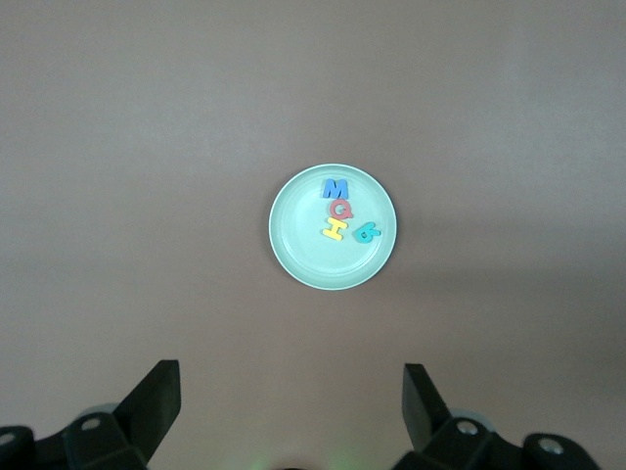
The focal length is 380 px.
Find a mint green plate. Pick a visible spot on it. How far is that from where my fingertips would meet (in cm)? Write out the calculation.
Where the fingertips would meet: at (292, 382), depth: about 16.4 cm
Mint green plate: at (323, 261), depth: about 62.5 cm
Ahead = object depth - fingertip depth = 62.5 - 16.4 = 46.1 cm
Right of the fingertips: about 2.2 cm
Down from the fingertips: about -2.5 cm
Distance = sqrt(ahead^2 + right^2 + down^2) = sqrt(46.1^2 + 2.2^2 + (-2.5)^2) = 46.2 cm
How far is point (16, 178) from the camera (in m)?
0.619
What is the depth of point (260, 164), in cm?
60.5
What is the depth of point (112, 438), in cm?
9.8
